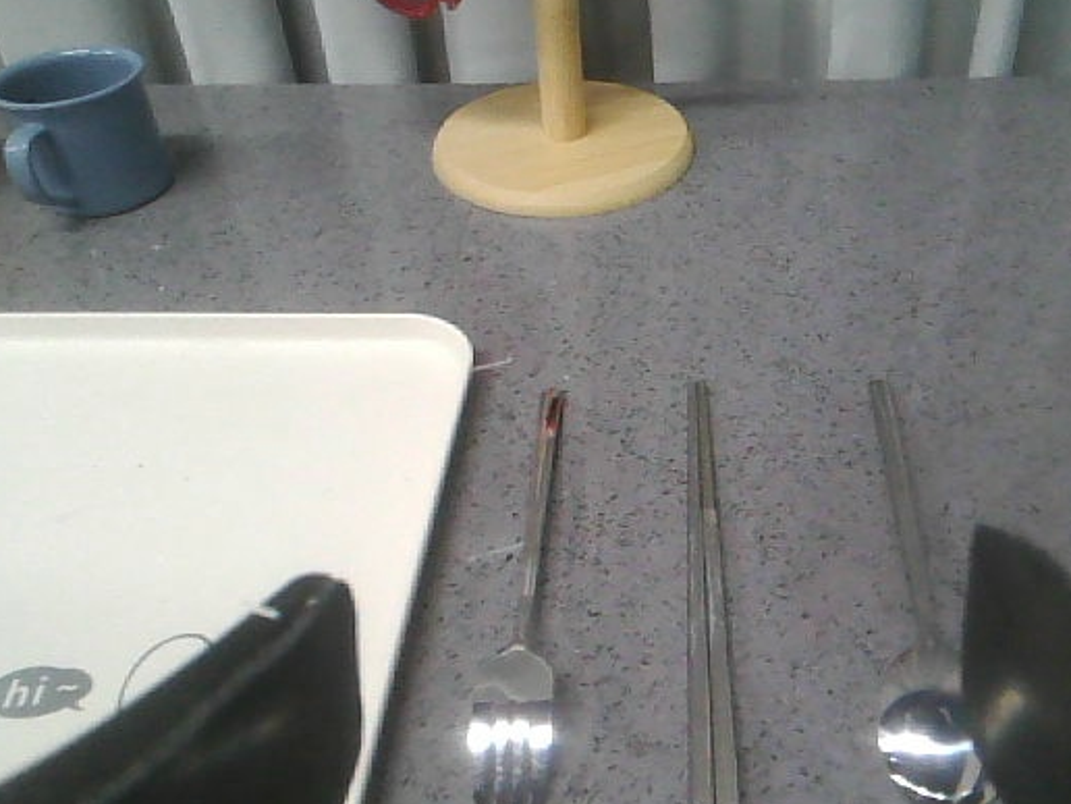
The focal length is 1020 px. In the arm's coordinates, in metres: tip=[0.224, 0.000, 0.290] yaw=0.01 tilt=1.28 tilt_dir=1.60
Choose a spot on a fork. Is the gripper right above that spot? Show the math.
Fork: at (509, 738)
Where the gripper would land: below the image
Gap right in the image ≈ -0.057 m
Gap up in the image ≈ 0.099 m
Image right, in the arm's axes = (cos(yaw), sin(yaw)) = (cos(0.01), sin(0.01)) = (1.000, 0.010)
Image up, in the arm's axes = (-sin(yaw), cos(yaw)) = (-0.010, 1.000)
Move = gap right · image right + gap up · image up = -0.057 · (1.000, 0.010) + 0.099 · (-0.010, 1.000) = (-0.058, 0.098) m
Goal = tip + move = (0.224, 0.000) + (-0.058, 0.098) = (0.166, 0.098) m
Distance to move = √((-0.058)² + 0.098²) = 0.114 m
Lined up (within 0.02 m)? 0.114 ≥ 0.02, so no
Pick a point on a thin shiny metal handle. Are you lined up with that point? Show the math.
Thin shiny metal handle: at (899, 483)
Where the gripper would land: below the image
Gap right in the image ≈ 0.077 m
Gap up in the image ≈ 0.202 m
Image right, in the arm's axes = (cos(yaw), sin(yaw)) = (cos(0.01), sin(0.01)) = (1.000, 0.010)
Image up, in the arm's axes = (-sin(yaw), cos(yaw)) = (-0.010, 1.000)
Move = gap right · image right + gap up · image up = 0.077 · (1.000, 0.010) + 0.202 · (-0.010, 1.000) = (0.075, 0.203) m
Goal = tip + move = (0.224, 0.000) + (0.075, 0.203) = (0.299, 0.203) m
Distance to move = √(0.075² + 0.203²) = 0.216 m
Lined up (within 0.02 m)? 0.216 ≥ 0.02, so no
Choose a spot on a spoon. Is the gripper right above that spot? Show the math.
Spoon: at (924, 738)
Where the gripper would land: below the image
Gap right in the image ≈ 0.064 m
Gap up in the image ≈ 0.101 m
Image right, in the arm's axes = (cos(yaw), sin(yaw)) = (cos(0.01), sin(0.01)) = (1.000, 0.010)
Image up, in the arm's axes = (-sin(yaw), cos(yaw)) = (-0.010, 1.000)
Move = gap right · image right + gap up · image up = 0.064 · (1.000, 0.010) + 0.101 · (-0.010, 1.000) = (0.063, 0.102) m
Goal = tip + move = (0.224, 0.000) + (0.063, 0.102) = (0.287, 0.102) m
Distance to move = √(0.063² + 0.102²) = 0.120 m
Lined up (within 0.02 m)? 0.120 ≥ 0.02, so no
